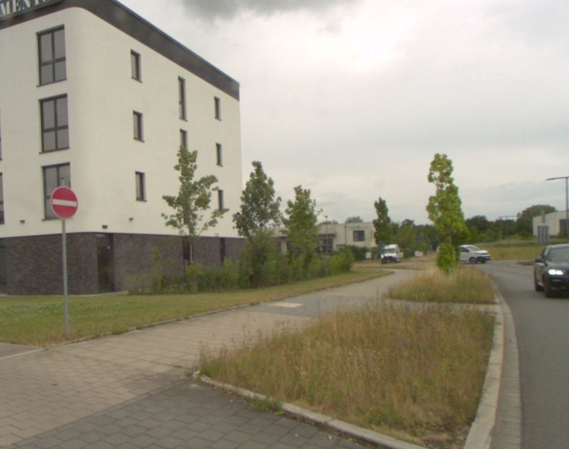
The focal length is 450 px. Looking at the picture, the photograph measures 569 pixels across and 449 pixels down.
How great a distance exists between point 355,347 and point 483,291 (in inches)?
399

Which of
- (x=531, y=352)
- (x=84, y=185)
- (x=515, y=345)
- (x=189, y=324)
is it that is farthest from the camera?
(x=84, y=185)

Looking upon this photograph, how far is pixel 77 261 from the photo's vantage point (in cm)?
1874

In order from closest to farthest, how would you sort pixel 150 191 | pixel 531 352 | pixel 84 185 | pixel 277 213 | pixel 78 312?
pixel 531 352 → pixel 78 312 → pixel 84 185 → pixel 150 191 → pixel 277 213

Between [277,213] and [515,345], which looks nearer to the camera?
[515,345]

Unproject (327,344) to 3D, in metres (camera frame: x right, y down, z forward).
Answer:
(0.59, 1.96, 7.48)

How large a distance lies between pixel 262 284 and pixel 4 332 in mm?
11991

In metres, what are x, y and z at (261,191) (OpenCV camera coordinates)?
(-1.58, -1.78, 25.24)

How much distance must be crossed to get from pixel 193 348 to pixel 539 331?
712 cm

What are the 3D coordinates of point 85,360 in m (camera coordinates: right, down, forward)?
(-3.07, 2.08, 6.24)

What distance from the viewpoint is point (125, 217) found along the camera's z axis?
69.9ft

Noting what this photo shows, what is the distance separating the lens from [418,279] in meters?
19.7

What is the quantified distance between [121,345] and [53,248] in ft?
46.2

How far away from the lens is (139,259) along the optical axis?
72.4 feet

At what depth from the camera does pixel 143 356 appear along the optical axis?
666cm

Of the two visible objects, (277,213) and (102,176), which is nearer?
(102,176)

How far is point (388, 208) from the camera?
174 ft

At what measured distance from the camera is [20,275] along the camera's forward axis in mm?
19276

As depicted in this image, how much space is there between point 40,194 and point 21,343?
14.0 metres

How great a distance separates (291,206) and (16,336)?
82.4ft

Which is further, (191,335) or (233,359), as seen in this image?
(191,335)

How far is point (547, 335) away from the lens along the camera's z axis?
979 centimetres

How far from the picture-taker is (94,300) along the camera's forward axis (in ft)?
52.5
